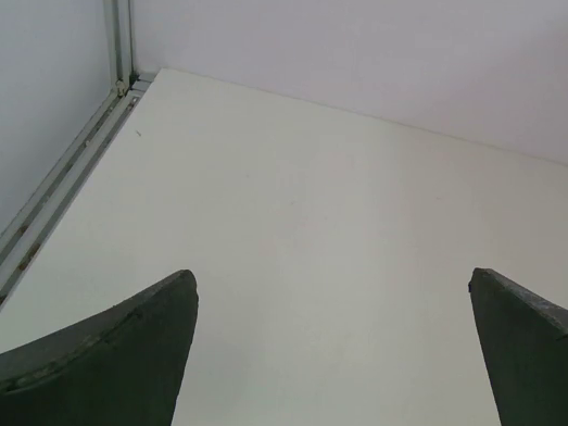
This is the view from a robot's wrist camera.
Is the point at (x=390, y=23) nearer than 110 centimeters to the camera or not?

yes

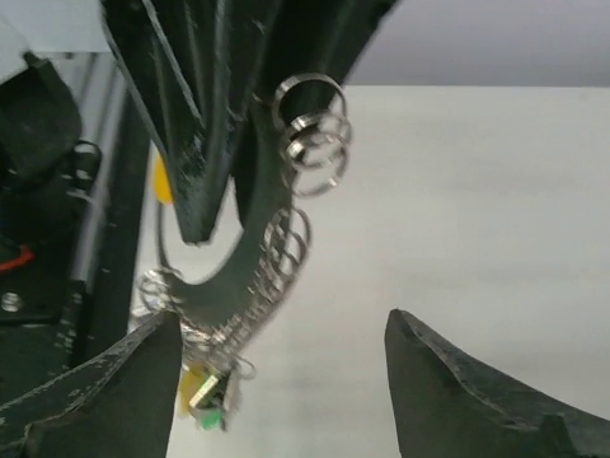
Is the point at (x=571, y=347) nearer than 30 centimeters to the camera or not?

no

